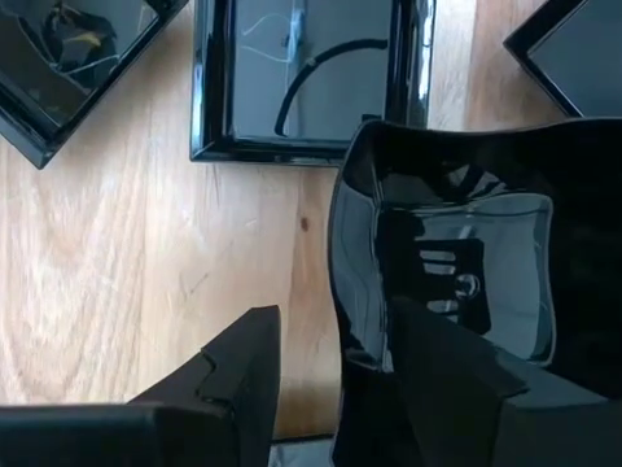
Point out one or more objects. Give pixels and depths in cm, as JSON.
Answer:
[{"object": "square plate", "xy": [307, 78], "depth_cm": 11.8}, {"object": "glossy scalloped plate", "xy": [482, 280], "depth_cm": 12.1}]

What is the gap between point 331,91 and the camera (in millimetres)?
119

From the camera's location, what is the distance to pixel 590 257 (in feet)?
0.388

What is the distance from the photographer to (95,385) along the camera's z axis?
0.135 meters

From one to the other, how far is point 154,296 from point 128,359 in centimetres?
2.3

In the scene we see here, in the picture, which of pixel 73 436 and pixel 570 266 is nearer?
pixel 73 436

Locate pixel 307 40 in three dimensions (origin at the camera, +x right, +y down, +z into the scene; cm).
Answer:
(-0.1, -5.4, 11.8)

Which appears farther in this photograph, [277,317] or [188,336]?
[188,336]

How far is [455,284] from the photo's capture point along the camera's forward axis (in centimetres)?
12.1

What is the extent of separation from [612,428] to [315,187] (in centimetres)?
10.2

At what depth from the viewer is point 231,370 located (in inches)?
2.64

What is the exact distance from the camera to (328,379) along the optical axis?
13.9cm

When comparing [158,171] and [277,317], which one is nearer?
[277,317]

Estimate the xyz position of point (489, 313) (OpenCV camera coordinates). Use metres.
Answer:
(0.051, 0.023, 0.122)

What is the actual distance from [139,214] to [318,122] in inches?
2.48

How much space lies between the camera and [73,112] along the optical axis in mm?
117

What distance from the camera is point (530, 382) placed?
0.063 m

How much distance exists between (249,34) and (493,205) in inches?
3.30
